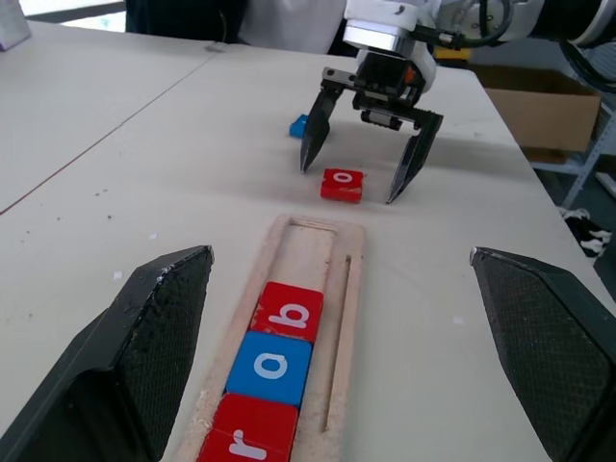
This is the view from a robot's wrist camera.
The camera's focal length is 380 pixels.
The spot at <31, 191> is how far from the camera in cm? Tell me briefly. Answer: Looks like 25.9 cm.
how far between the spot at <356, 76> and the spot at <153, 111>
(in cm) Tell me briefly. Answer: Estimated: 21.7 cm.
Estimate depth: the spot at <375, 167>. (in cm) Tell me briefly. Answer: Maybe 32.4 cm.
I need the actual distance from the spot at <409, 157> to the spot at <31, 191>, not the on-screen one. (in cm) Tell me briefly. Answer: It's about 27.2 cm.
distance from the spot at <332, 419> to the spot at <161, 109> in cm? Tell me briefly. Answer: Just about 34.5 cm.
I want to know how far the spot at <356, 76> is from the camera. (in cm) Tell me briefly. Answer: I'd say 27.7 cm.
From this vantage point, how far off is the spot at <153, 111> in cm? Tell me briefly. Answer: The spot at <153, 111> sits about 37.6 cm away.
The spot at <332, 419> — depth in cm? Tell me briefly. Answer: Its depth is about 15.2 cm.
